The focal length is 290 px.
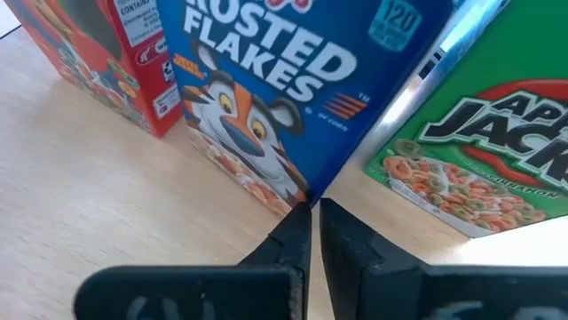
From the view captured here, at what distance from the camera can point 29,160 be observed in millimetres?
139

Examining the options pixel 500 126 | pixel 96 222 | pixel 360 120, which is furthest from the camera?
pixel 96 222

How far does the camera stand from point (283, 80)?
0.070 metres

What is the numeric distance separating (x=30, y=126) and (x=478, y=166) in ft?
0.697

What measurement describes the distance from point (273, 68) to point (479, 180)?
4.04 inches

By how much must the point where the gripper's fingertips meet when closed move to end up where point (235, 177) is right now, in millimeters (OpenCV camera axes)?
(-37, -10, 35)

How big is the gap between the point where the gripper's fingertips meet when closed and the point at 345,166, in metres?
0.062

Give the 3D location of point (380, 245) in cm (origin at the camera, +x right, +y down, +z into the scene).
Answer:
(2.1, 2.0, 6.8)

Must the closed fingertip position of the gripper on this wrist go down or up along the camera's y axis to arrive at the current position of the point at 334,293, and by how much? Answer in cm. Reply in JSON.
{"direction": "down", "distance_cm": 2.0}

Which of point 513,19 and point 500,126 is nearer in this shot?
point 513,19

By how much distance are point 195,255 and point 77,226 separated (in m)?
0.055

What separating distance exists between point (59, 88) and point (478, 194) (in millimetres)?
221

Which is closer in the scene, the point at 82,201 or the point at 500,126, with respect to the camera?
the point at 500,126

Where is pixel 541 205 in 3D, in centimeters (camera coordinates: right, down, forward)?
(10.0, 1.8, 11.4)

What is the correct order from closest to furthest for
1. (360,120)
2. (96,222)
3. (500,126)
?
1. (360,120)
2. (500,126)
3. (96,222)

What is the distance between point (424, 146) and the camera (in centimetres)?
12.3

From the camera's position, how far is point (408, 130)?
12.2 cm

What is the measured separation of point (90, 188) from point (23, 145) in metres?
0.042

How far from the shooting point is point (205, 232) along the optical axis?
0.138 meters

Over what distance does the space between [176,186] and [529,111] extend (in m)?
0.146

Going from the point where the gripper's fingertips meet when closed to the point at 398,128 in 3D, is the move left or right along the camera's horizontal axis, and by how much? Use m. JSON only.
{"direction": "right", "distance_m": 0.037}

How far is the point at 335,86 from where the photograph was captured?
0.061m

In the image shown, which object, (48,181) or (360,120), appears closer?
(360,120)

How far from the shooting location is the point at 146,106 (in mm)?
128

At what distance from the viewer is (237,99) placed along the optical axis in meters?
0.089

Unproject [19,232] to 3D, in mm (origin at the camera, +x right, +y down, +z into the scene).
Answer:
(-118, 31, 125)

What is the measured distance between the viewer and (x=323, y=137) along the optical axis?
76 mm
